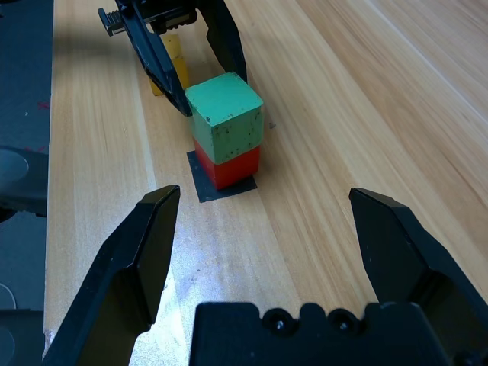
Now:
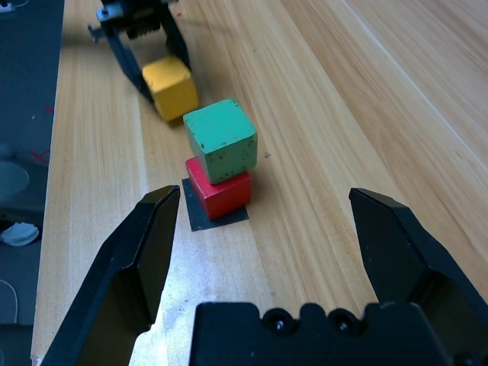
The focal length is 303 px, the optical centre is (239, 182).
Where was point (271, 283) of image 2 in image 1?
[284, 249]
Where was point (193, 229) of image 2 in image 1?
[201, 201]
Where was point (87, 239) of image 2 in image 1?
[93, 215]
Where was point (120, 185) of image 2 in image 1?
[124, 161]
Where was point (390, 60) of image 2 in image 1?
[391, 28]
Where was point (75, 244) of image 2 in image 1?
[81, 220]
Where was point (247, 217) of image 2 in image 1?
[255, 186]
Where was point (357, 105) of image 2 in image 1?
[361, 73]
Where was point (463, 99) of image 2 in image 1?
[468, 63]
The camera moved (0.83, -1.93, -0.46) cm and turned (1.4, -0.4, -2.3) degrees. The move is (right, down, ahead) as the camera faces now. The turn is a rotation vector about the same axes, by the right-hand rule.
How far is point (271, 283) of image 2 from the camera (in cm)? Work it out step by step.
In image 1: (284, 249)
Lens distortion: small
With the camera's turn undone = (284, 249) rotated by (-1.4, 0.4, 2.3) degrees = (284, 259)
Parallax in y = 259 − 283 = -24 px
Pixels from centre = 259 − 182 = 77 px
Depth = (focal length × move down − pixels from centre × move ahead) ÷ parallax = (303 × (-1.93) − 77 × (-0.46)) ÷ (-24) = (-584.79 − (-35.42)) ÷ (-24) = -549.37 ÷ (-24) = 22.9 cm
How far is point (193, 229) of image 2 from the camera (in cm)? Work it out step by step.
In image 1: (201, 201)
Lens distortion: small
With the camera's turn undone = (201, 201) rotated by (-1.4, 0.4, 2.3) degrees = (202, 207)
Parallax in y = 207 − 229 = -22 px
Pixels from centre = 207 − 182 = 25 px
Depth = (focal length × move down − pixels from centre × move ahead) ÷ parallax = (303 × (-1.93) − 25 × (-0.46)) ÷ (-22) = (-584.79 − (-11.5)) ÷ (-22) = -573.29 ÷ (-22) = 26.1 cm
